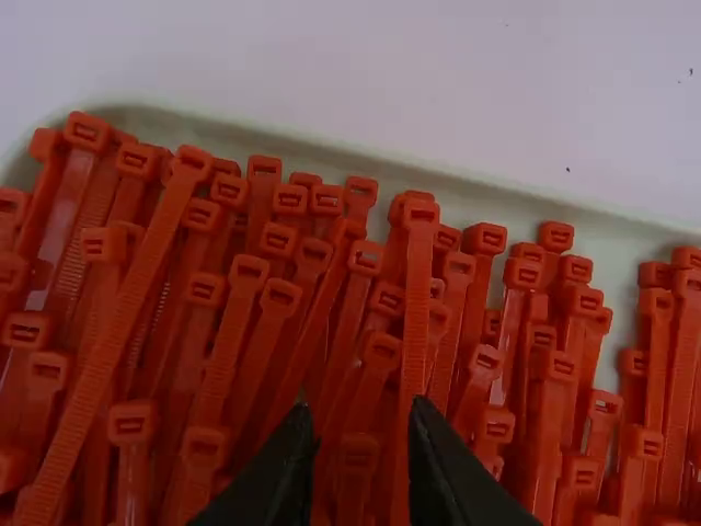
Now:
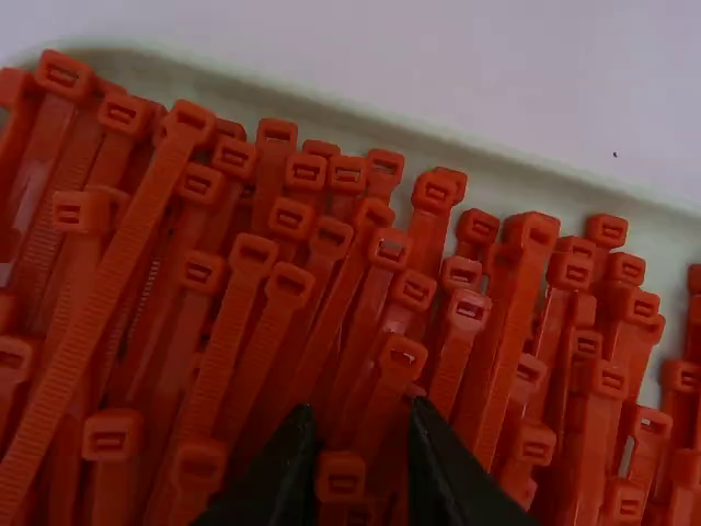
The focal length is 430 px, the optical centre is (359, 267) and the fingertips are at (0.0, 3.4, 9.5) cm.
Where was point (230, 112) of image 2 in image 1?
[227, 152]
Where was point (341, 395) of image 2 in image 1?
[331, 391]
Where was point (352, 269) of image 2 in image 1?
[333, 280]
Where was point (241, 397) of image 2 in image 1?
[243, 395]
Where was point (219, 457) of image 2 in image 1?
[221, 436]
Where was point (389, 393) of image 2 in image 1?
[373, 384]
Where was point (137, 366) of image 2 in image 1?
[156, 371]
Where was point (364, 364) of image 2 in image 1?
[349, 360]
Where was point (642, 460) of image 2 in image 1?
[599, 437]
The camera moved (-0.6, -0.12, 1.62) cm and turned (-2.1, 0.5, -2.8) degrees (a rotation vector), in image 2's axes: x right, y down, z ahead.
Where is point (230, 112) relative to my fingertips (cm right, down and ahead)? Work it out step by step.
In image 1: (227, 152)
Lens distortion: small
With the camera's turn undone = (227, 152) rotated by (2.1, -0.5, 2.8) degrees = (228, 128)
Shift in y = 128 - 112 = 16 px
Pixels from centre = 128 - 267 = -139 px
Depth = (focal length · move down - pixels from centre · move ahead) / shift = (430 · (-0.12) - (-139) · 1.62) / 16 = (-51.6 - (-225.18)) / 16 = 173.58 / 16 = 10.8 cm
Right of the camera = (x - centre x) · depth / focal length = (230 - 359) · 10.8 / 430 = -3.2 cm
Down from the camera = (y - centre y) · depth / focal length = (112 - 267) · 10.8 / 430 = -3.9 cm
Offset = (right, down, depth) - fingertips = (-3.2, -3.9, 10.8) - (0.0, 3.4, 9.5) = (-3.2, -7.3, 1.3) cm
Between the fingers? no
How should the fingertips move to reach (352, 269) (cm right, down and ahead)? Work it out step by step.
In image 1: (333, 280)
Lens distortion: small
With the camera's turn undone = (333, 280) rotated by (2.1, -0.5, 2.8) degrees = (329, 263)
Shift in x = 329 - 352 = -23 px
Pixels from centre = 329 - 359 = -30 px
Depth = (focal length · move right - pixels from centre · move ahead) / shift = (430 · (-0.6) - (-30) · 1.62) / (-23) = (-258 - (-48.6)) / (-23) = -209.4 / (-23) = 9.1 cm
Right of the camera = (x - centre x) · depth / focal length = (352 - 359) · 9.1 / 430 = -0.1 cm
Down from the camera = (y - centre y) · depth / focal length = (269 - 267) · 9.1 / 430 = 0.0 cm
Offset = (right, down, depth) - fingertips = (-0.1, 0.0, 9.1) - (0.0, 3.4, 9.5) = (-0.1, -3.4, -0.4) cm
Between the fingers? no
